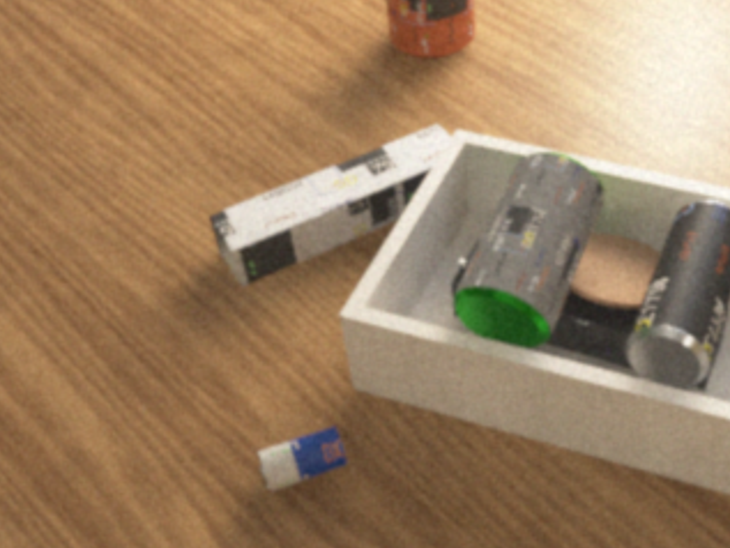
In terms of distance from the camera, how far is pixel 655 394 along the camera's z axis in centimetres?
62.9

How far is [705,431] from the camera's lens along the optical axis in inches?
24.73

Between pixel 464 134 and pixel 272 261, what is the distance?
0.17 m

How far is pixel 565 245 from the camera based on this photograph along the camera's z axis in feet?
2.24

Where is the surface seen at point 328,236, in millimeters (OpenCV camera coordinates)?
(-26, -29, 846)

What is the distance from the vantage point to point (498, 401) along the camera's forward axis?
69.7 cm

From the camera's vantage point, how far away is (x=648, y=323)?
64.2cm

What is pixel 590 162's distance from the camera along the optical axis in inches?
30.77

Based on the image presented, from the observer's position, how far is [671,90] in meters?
0.95

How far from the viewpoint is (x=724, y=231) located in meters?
0.69

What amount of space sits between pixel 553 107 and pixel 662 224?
8.28 inches

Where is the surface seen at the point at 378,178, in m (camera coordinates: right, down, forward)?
(0.012, -0.074, 0.850)

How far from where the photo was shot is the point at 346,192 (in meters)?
0.84

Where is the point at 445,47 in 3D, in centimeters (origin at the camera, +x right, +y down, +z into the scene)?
(7.6, -21.1, 100.7)
